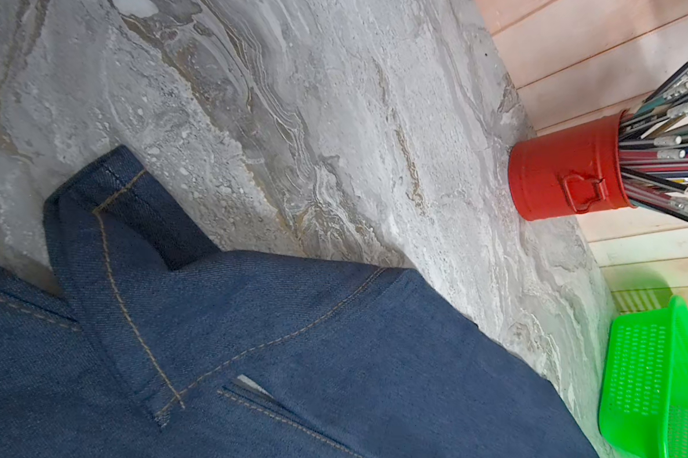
Find the true width of the red pencil cup at [563, 168]. Measure in millimeters.
The real-world width of the red pencil cup at [563, 168] is close to 111 millimeters.
What distance separates the red pencil cup at [563, 168] from the camera in millimeters?
Measured from the camera, the red pencil cup at [563, 168] is 403 millimeters away.
Distance from the red pencil cup at [563, 168] to the bright green basket at [656, 394] in millimeters?
The real-world distance between the bright green basket at [656, 394] and the red pencil cup at [563, 168] is approximately 357 millimeters.
